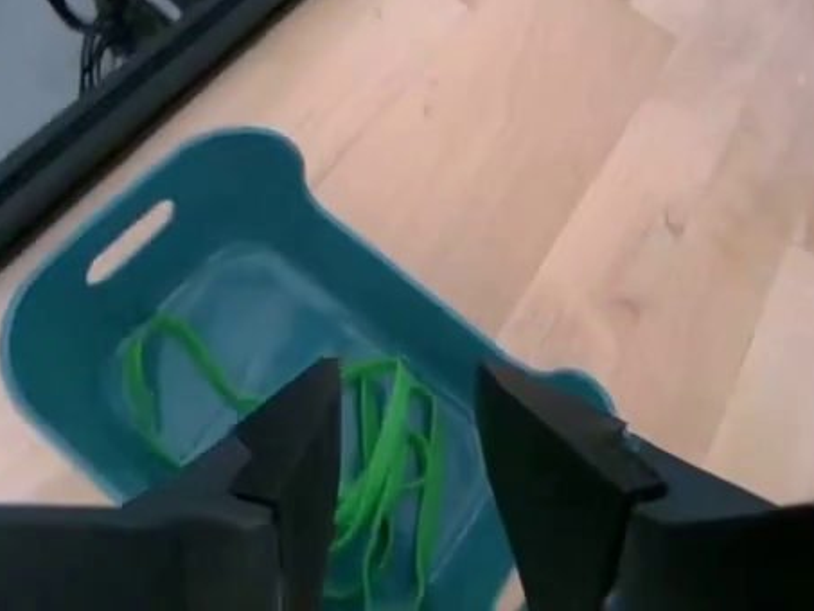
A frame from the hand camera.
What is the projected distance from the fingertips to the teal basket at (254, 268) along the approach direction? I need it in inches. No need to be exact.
about 4 inches
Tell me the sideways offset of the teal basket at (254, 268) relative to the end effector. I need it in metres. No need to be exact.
left by 0.05 metres
